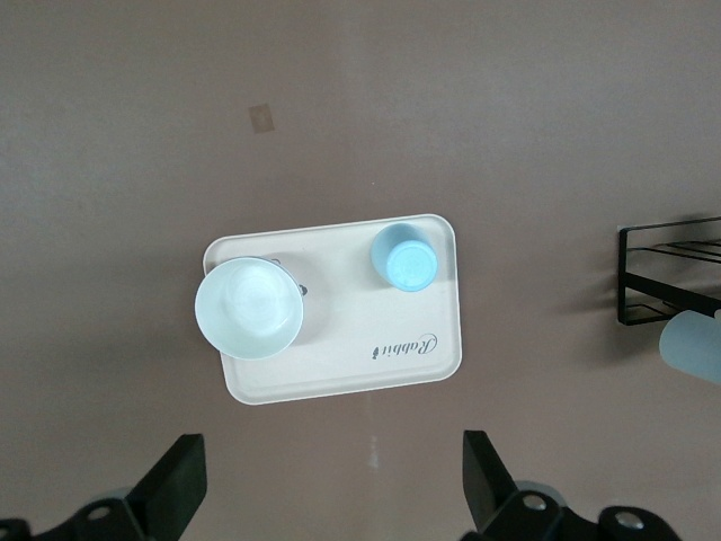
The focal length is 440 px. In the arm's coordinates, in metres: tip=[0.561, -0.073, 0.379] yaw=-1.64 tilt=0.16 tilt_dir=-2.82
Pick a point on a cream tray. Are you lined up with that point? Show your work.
Cream tray: at (338, 366)
Where the gripper would land: (335, 253)
Offset right in the picture ≈ -0.002 m
Offset up in the picture ≈ -0.149 m
Picture right, in the arm's axes = (cos(yaw), sin(yaw)) = (cos(-1.64), sin(-1.64)) = (-0.069, -0.998)
Picture up, in the arm's axes = (-sin(yaw), cos(yaw)) = (0.998, -0.069)
Move = offset right × picture right + offset up × picture up = -0.002 × (-0.069, -0.998) + (-0.149) × (0.998, -0.069) = (-0.149, 0.012) m
New position = tip + move = (0.561, -0.073) + (-0.149, 0.012) = (0.412, -0.061) m
Length of the move = √((-0.149)² + 0.012²) = 0.149 m
Lined up (within 0.02 m)? 0.149 ≥ 0.02, so no
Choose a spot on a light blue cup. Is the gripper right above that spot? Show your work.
Light blue cup: at (403, 257)
Where the gripper would land: (335, 253)
Offset right in the picture ≈ 0.072 m
Offset up in the picture ≈ 0.008 m
Picture right, in the arm's axes = (cos(yaw), sin(yaw)) = (cos(-1.64), sin(-1.64)) = (-0.069, -0.998)
Picture up, in the arm's axes = (-sin(yaw), cos(yaw)) = (0.998, -0.069)
Move = offset right × picture right + offset up × picture up = 0.072 × (-0.069, -0.998) + 0.008 × (0.998, -0.069) = (0.003, -0.072) m
New position = tip + move = (0.561, -0.073) + (0.003, -0.072) = (0.564, -0.145) m
Length of the move = √(0.003² + (-0.072)²) = 0.072 m
Lined up (within 0.02 m)? 0.072 ≥ 0.02, so no
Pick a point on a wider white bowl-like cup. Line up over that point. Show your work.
Wider white bowl-like cup: at (250, 307)
Where the gripper would land: (335, 253)
Offset right in the picture ≈ -0.104 m
Offset up in the picture ≈ -0.058 m
Picture right, in the arm's axes = (cos(yaw), sin(yaw)) = (cos(-1.64), sin(-1.64)) = (-0.069, -0.998)
Picture up, in the arm's axes = (-sin(yaw), cos(yaw)) = (0.998, -0.069)
Move = offset right × picture right + offset up × picture up = -0.104 × (-0.069, -0.998) + (-0.058) × (0.998, -0.069) = (-0.051, 0.108) m
New position = tip + move = (0.561, -0.073) + (-0.051, 0.108) = (0.510, 0.035) m
Length of the move = √((-0.051)² + 0.108²) = 0.119 m
Already lined up (within 0.02 m)? 0.119 ≥ 0.02, so no
